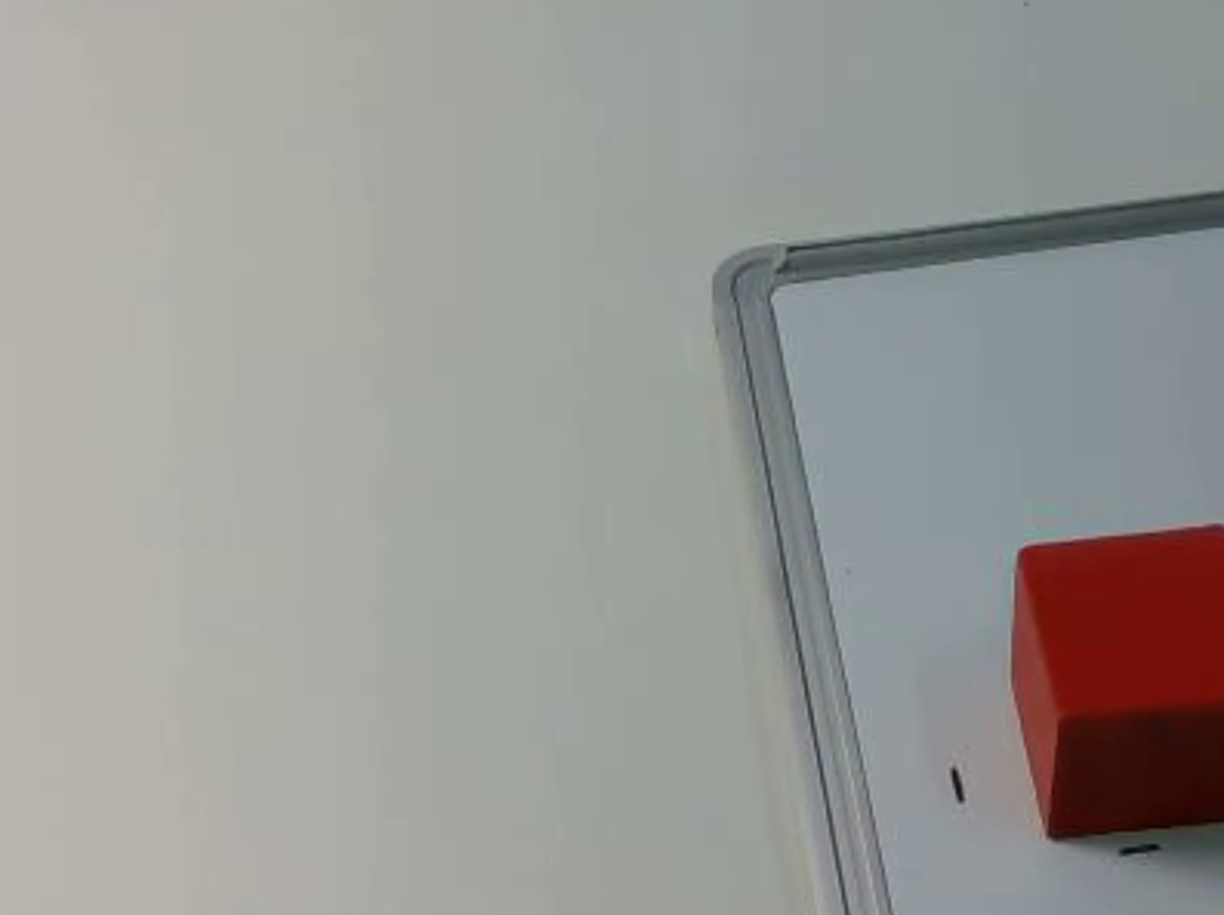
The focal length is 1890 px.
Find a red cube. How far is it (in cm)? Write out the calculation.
Position in the image: (1142, 663)
Endpoints: (1132, 537), (1164, 825)
Size in the image = √((1164 − 1132)² + (825 − 537)²) = 290 px
Physical size ≈ 6.7 cm
Distance from the camera = focal length × physical size / size in the image = 1890 × 6.7 / 290 = 43.7 cm
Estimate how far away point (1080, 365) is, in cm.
55.0
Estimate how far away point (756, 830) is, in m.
0.455
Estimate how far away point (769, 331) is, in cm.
57.1
